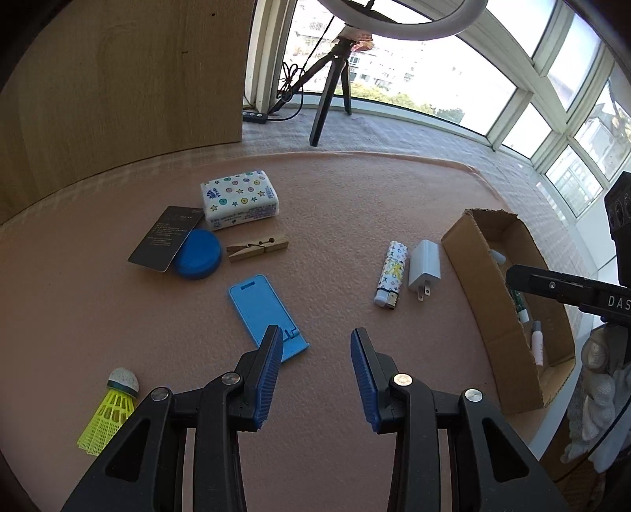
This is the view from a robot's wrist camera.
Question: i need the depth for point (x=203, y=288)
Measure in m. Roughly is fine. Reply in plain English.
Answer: Point (x=203, y=288) is at a depth of 0.20 m.

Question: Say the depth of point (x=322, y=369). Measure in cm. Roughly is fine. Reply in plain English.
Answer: The z-distance from the camera to point (x=322, y=369) is 19 cm.

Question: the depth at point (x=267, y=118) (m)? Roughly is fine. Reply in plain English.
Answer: Looking through the camera, point (x=267, y=118) is about 0.36 m away.

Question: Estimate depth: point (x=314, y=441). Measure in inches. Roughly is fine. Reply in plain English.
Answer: In this image, the depth of point (x=314, y=441) is roughly 6 in.

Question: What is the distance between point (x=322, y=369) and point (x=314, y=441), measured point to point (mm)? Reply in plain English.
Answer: Point (x=322, y=369) and point (x=314, y=441) are 62 mm apart.

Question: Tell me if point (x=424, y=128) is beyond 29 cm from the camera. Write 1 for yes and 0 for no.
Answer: 1

